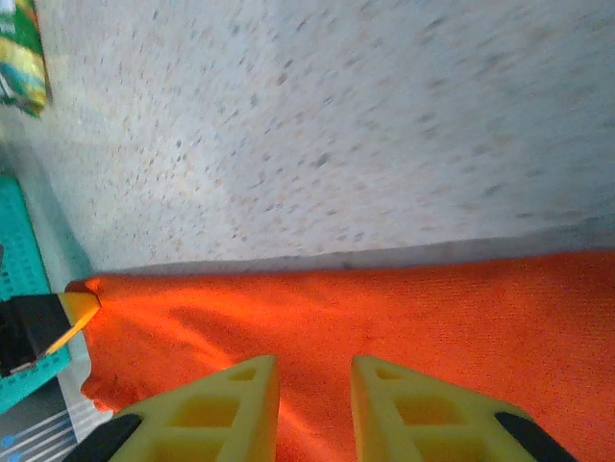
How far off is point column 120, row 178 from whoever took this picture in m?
approximately 0.286 m
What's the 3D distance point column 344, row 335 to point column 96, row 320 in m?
approximately 0.325 m
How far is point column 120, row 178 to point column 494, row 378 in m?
approximately 0.277 m
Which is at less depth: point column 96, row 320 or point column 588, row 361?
point column 588, row 361
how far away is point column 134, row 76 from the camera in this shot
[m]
approximately 0.235 m
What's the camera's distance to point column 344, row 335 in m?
approximately 0.160 m
